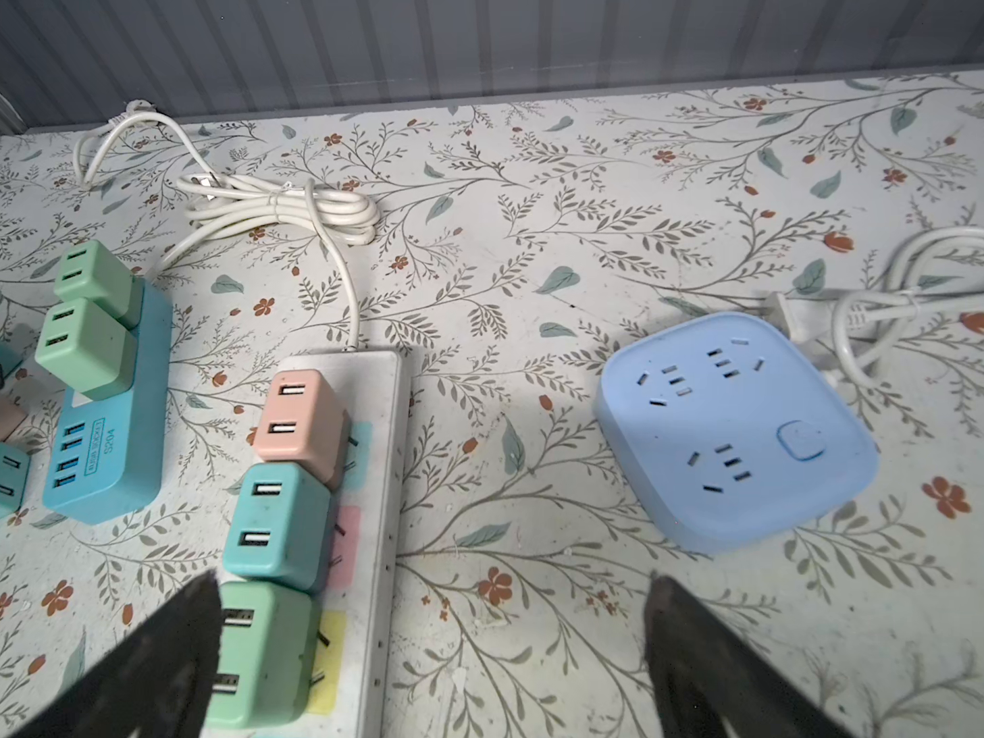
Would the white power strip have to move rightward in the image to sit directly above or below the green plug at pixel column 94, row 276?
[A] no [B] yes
A
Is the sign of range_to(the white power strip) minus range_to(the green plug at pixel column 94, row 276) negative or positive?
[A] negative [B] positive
A
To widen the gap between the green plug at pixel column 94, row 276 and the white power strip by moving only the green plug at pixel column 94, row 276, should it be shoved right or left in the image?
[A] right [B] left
B
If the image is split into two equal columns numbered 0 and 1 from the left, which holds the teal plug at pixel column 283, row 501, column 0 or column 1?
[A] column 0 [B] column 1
A
